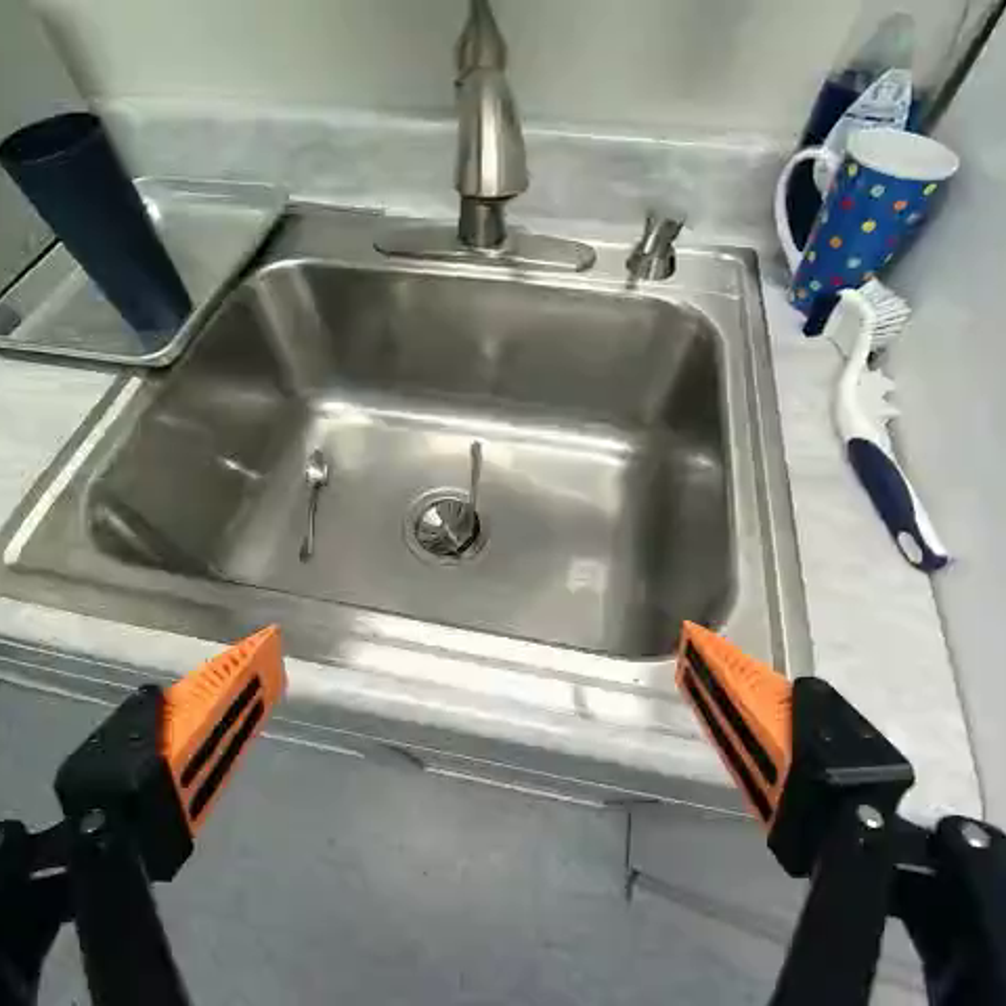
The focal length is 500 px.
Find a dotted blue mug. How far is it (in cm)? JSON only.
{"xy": [891, 177], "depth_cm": 39.0}
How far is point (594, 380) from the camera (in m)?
0.638
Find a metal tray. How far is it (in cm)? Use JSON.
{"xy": [212, 225], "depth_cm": 63.4}
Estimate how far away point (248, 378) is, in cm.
61.5
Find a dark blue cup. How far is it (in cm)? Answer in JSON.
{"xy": [63, 162], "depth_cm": 38.2}
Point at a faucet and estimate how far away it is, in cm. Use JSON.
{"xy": [491, 147], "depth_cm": 32.7}
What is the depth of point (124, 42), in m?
0.562
